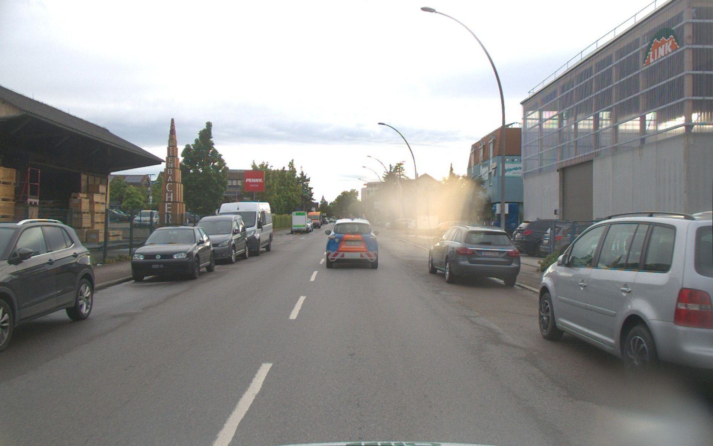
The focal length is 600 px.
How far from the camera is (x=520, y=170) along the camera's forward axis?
65.5m

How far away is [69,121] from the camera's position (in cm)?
3104

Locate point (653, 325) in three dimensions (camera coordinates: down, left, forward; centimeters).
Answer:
(93, -267, 550)

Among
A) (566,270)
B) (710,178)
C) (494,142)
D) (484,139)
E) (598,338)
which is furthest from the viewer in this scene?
(484,139)

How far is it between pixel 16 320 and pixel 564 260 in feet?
22.9

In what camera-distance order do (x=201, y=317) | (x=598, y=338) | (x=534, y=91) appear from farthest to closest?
1. (x=534, y=91)
2. (x=201, y=317)
3. (x=598, y=338)

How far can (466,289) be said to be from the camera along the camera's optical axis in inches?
542

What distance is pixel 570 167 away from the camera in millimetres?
45283

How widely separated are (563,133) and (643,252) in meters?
43.2

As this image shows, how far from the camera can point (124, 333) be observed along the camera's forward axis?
8411 mm

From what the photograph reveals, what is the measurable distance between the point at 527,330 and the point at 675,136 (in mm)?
26400

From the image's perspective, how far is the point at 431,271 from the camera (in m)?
18.6

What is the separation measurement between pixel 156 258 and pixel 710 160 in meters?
26.6

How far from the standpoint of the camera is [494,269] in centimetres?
1468

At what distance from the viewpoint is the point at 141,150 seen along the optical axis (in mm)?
39121

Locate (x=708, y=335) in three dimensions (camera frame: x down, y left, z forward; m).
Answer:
(0.91, -2.86, 4.95)

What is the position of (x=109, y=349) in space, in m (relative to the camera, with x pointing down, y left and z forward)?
(1.54, 3.14, 7.44)

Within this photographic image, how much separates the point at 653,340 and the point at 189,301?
29.0 feet

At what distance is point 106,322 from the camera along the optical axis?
9.52m

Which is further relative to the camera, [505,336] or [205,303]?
[205,303]

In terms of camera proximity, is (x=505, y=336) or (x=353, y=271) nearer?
(x=505, y=336)

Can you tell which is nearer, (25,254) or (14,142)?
(25,254)

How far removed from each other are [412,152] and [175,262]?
134ft
